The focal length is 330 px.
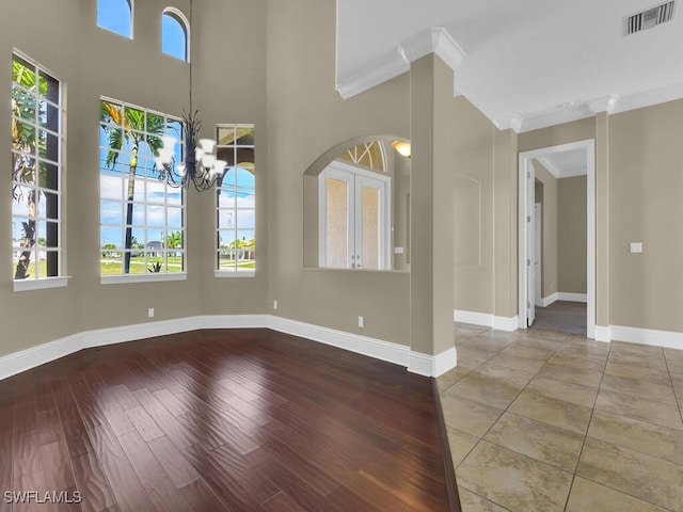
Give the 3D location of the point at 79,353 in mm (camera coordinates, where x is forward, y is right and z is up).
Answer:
(3867, -3105, -1157)

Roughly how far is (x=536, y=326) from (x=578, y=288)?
3.41 m

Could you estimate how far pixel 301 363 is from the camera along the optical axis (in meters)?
3.53

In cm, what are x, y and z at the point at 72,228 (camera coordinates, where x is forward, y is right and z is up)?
(396, -327, 33)

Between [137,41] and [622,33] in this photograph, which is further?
[137,41]

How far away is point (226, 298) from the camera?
203 inches

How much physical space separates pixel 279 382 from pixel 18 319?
2.74m

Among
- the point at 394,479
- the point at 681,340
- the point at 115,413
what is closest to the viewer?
the point at 394,479

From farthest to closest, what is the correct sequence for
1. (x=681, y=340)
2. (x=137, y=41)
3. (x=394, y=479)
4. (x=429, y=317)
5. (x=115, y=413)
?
(x=137, y=41) → (x=681, y=340) → (x=429, y=317) → (x=115, y=413) → (x=394, y=479)

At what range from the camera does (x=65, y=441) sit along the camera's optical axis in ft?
6.77

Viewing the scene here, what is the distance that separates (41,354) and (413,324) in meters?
3.94

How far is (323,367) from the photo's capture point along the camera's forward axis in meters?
3.40

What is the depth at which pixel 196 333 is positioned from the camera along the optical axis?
480cm

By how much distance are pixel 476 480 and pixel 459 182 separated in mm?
4386

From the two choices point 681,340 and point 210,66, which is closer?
point 681,340

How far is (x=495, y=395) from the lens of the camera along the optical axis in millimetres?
2682

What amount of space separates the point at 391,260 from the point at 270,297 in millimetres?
2895

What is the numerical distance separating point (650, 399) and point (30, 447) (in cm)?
439

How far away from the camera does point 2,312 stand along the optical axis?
10.3 feet

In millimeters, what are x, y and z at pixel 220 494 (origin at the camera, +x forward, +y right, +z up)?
(1621, -602, -1185)

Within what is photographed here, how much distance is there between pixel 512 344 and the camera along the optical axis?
4105 mm

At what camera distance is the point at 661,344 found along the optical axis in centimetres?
395
